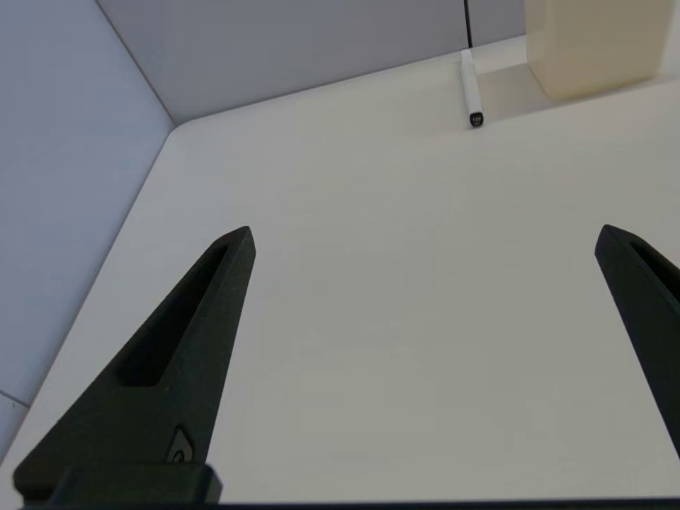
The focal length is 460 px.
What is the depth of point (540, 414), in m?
0.249
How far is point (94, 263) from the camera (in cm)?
43.0
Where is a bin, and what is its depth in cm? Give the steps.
Position in the image: (595, 43)
Edge pixels: (526, 50), (664, 50)
Span in pixels = 664 - 526 = 138 px
Real span ≈ 12.6 cm
Distance = focal length × real span / span in pixels = 460 × 12.6 / 138 = 42.0 cm
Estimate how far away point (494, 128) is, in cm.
44.5
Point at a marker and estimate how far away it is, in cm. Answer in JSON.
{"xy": [469, 88], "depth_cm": 47.6}
